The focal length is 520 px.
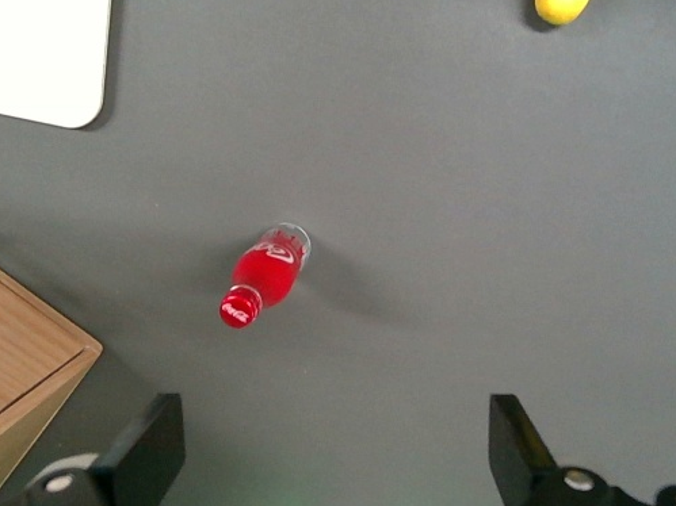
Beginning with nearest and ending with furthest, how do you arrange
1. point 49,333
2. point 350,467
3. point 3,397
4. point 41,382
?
point 3,397 → point 41,382 → point 49,333 → point 350,467

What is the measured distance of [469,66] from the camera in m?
0.506

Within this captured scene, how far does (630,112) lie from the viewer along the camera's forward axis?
50.5 cm

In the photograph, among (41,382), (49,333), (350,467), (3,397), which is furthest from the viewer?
(350,467)

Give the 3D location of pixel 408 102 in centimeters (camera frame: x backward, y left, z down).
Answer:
(-52.0, -7.2, -15.3)

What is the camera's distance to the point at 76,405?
25.52 inches

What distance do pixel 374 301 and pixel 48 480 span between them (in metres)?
0.485

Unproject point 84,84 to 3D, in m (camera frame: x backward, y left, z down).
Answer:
(-0.540, 0.261, -0.175)

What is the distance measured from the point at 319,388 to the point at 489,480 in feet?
0.776

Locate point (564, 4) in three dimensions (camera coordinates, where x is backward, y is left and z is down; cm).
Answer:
(-44.7, -20.3, -22.4)

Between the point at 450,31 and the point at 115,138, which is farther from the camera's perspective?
the point at 115,138

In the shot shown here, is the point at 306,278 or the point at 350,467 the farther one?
the point at 350,467

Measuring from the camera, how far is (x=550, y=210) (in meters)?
0.538

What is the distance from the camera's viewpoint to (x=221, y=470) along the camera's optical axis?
658mm

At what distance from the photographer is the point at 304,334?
0.599m

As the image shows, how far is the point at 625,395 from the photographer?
0.589 meters

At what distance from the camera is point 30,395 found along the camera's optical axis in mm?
512

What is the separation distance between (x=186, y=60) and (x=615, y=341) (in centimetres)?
55.3

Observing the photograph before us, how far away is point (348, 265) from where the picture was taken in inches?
22.53

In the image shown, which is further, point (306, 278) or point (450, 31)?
point (306, 278)

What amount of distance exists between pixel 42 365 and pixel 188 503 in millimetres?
262

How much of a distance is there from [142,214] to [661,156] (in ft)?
1.808

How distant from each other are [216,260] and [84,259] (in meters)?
0.149
